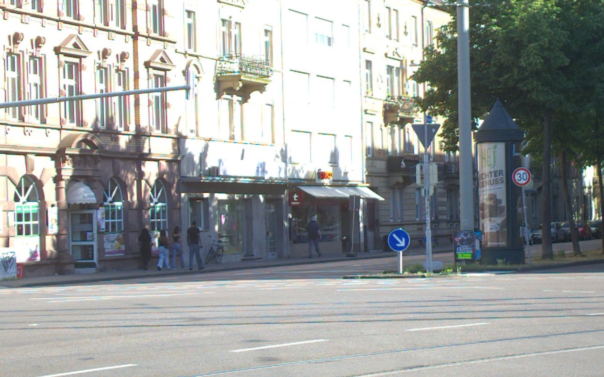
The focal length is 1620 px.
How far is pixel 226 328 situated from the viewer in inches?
824

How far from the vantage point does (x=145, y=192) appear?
62.1 metres

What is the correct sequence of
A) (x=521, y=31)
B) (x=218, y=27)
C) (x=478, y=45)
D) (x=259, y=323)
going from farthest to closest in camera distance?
(x=218, y=27)
(x=521, y=31)
(x=478, y=45)
(x=259, y=323)

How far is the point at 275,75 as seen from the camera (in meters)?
70.6

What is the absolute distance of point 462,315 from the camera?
22.5 meters

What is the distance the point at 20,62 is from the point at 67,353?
3771 centimetres

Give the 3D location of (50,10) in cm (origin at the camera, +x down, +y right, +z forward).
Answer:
(-609, -866, 5579)

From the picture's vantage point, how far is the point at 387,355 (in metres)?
16.5

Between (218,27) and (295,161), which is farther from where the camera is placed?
(295,161)

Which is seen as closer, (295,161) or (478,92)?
(478,92)

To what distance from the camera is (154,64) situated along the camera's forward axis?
206 ft

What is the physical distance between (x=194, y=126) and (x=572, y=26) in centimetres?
1701

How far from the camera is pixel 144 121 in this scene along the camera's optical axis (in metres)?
62.3

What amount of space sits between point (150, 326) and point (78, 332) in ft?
3.99

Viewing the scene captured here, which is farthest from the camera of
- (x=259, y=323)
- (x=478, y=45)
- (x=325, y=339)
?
(x=478, y=45)

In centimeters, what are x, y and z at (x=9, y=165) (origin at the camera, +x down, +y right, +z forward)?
(-75, -954, 5277)

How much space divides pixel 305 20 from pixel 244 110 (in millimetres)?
8307

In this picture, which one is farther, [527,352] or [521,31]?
[521,31]

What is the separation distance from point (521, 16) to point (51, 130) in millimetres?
16588

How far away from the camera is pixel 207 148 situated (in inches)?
2625

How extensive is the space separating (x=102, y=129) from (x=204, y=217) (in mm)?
9178

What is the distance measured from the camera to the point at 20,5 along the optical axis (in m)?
53.8

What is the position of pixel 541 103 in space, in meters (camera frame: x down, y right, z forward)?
(-3.05, 8.73, 58.81)
